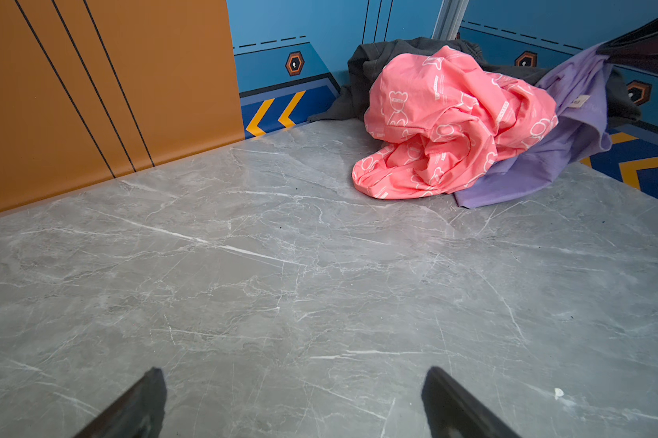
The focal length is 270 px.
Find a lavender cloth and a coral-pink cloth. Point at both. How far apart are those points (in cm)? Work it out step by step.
Lavender cloth: at (578, 138), depth ~ 40.3 cm
Coral-pink cloth: at (457, 117), depth ~ 37.0 cm
Offset across the image ~ 20.5 cm
Depth offset = 40.3 - 37.0 = 3.3 cm
Distance = sqrt(offset across the image**2 + depth offset**2) = sqrt(20.5**2 + 3.3**2) = 20.8 cm
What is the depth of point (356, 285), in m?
0.345
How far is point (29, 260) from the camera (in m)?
0.365
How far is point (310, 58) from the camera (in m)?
0.581
